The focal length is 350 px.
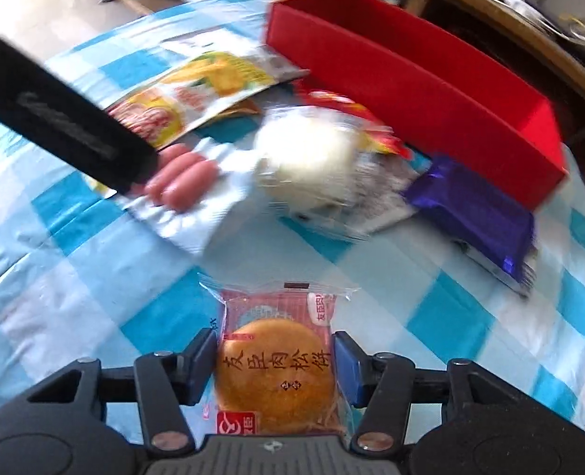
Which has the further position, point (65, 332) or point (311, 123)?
point (311, 123)

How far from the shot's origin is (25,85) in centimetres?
6.3

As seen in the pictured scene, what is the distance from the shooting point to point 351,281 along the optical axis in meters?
0.202

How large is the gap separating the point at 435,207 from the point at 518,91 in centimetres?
26.6

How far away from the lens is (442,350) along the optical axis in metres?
0.189

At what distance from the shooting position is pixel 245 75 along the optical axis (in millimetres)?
244

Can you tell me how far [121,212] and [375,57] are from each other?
0.712 feet

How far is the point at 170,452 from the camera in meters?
0.050

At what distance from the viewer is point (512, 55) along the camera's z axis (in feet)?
1.271

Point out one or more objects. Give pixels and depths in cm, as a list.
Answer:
- sausages (180, 184): 18.1 cm
- pink-wrapped round golden cake packet (276, 367): 12.0 cm

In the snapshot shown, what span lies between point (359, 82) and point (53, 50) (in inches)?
38.94

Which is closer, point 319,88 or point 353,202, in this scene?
point 353,202

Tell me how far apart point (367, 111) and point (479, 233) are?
133 mm

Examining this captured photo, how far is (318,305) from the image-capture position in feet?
0.461

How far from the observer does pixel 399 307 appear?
19.9 centimetres

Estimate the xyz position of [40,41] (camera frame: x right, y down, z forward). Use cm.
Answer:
(-79.5, -65.3, 77.5)

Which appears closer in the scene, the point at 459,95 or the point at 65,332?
the point at 65,332

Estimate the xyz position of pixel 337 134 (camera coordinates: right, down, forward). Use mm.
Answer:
(26, -58, 192)
